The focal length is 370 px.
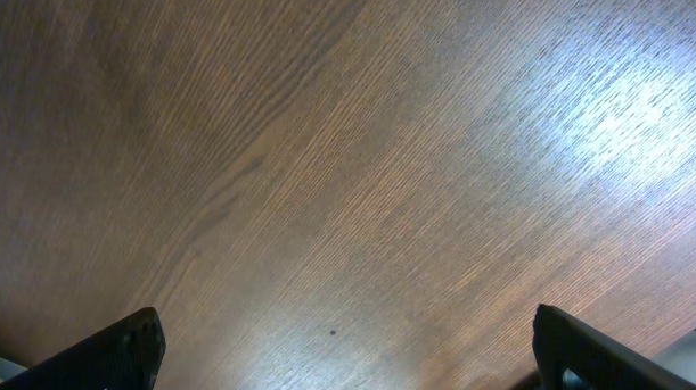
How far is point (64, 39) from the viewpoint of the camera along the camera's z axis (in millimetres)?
230

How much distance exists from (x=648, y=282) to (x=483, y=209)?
15.6 cm

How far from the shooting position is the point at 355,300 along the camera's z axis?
312mm

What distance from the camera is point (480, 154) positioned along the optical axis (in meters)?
0.26

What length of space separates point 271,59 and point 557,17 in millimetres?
175

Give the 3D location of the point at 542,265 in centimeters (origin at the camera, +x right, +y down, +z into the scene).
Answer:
(15.4, 5.6, 29.5)

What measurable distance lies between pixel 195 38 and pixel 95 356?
0.685 ft

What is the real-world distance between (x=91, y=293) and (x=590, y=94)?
0.42m

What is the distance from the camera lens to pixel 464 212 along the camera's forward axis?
27.6 centimetres

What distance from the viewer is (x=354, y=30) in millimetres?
226

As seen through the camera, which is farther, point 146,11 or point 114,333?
point 146,11

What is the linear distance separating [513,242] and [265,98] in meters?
0.21

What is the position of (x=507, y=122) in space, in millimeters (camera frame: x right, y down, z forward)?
(106, -49, 248)

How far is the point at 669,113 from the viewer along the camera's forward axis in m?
0.24

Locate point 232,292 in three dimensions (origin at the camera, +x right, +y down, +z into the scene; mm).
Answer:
(-98, 83, 311)

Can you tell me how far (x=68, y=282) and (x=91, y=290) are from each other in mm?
20

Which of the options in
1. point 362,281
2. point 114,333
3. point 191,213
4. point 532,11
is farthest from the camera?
point 362,281

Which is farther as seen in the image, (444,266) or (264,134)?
(444,266)

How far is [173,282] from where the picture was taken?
0.31 meters

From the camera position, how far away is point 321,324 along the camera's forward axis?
32.3 centimetres

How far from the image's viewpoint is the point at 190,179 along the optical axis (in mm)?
269

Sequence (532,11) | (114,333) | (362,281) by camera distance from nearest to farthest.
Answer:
(114,333) → (532,11) → (362,281)
